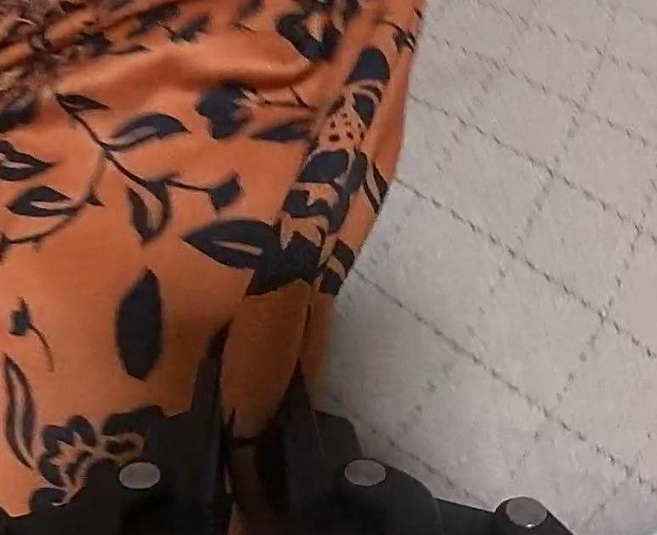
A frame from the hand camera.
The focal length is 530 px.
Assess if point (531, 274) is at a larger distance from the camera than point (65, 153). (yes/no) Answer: No
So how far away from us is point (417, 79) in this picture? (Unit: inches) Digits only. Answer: 7.6
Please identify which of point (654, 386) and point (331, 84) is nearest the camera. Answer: point (654, 386)
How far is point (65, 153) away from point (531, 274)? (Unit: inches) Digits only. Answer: 6.9
